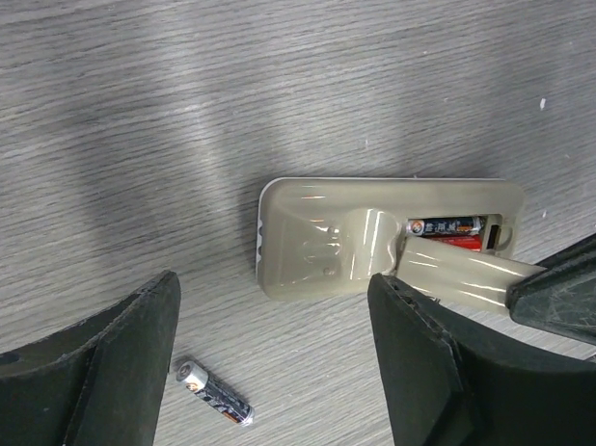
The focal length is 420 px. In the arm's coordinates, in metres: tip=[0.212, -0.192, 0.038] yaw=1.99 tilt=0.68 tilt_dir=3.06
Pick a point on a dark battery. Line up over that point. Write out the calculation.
Dark battery: pixel (203, 384)
Spot straight below the gripper: (269, 271)
Gap right in the picture ≈ -0.027 m
Gap up in the picture ≈ -0.050 m
Picture right, in the arm's axes = (cos(yaw), sin(yaw)) = (cos(1.99), sin(1.99)) = (-0.407, 0.913)
Picture up, in the arm's axes = (-sin(yaw), cos(yaw)) = (-0.913, -0.407)
Move = gap right × picture right + gap up × picture up = -0.027 × (-0.407, 0.913) + (-0.050) × (-0.913, -0.407) = (0.057, -0.004) m
Target = tip + move = (0.212, -0.192) + (0.057, -0.004) = (0.269, -0.196) m
Distance to move = √(0.057² + (-0.004)²) = 0.057 m
Lined up before moving (within 0.02 m)? 0.057 ≥ 0.02, so no
